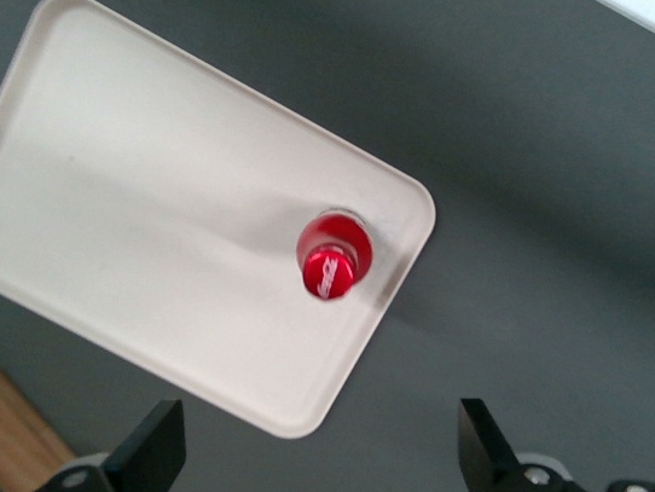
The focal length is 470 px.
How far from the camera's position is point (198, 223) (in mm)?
418

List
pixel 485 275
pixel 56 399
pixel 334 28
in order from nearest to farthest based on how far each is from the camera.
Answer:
pixel 334 28, pixel 485 275, pixel 56 399

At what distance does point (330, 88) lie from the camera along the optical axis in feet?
1.31

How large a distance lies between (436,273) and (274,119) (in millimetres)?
197

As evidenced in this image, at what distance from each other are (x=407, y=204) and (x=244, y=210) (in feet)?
0.47

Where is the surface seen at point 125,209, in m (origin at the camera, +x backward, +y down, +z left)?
(-0.418, -0.032, 0.179)

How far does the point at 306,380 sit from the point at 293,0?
33.4cm

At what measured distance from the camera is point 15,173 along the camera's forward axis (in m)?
0.42

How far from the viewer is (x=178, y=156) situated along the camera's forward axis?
1.345ft

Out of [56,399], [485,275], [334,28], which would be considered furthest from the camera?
[56,399]

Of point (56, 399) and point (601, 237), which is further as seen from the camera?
point (56, 399)

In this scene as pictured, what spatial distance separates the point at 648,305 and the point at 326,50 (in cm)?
37.1

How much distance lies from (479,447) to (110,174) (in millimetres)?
397

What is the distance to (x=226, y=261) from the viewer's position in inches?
16.61

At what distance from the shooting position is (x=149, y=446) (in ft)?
0.39

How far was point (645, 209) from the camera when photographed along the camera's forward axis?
404 mm

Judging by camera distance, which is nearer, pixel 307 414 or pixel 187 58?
pixel 187 58

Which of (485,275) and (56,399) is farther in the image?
(56,399)

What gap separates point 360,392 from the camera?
43.6 cm

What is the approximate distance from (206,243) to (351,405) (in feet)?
0.66

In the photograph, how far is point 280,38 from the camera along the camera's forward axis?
15.51 inches

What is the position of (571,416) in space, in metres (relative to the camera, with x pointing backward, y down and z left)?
(-0.433, 0.163, -0.233)

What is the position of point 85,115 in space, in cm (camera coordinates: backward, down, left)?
(-40.8, -11.3, 20.9)
